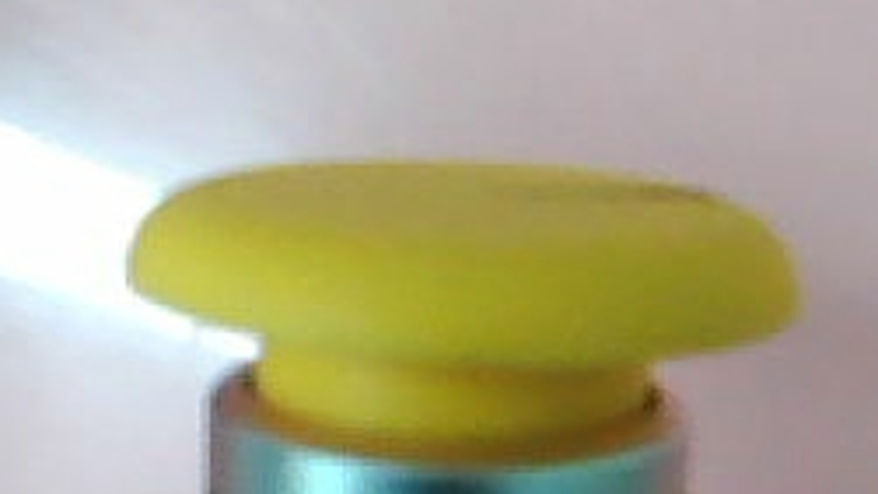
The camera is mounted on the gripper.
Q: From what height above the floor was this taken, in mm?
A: 188 millimeters
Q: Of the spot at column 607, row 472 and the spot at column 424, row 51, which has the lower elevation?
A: The spot at column 424, row 51
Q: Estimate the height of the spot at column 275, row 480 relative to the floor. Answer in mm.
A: 96 millimeters
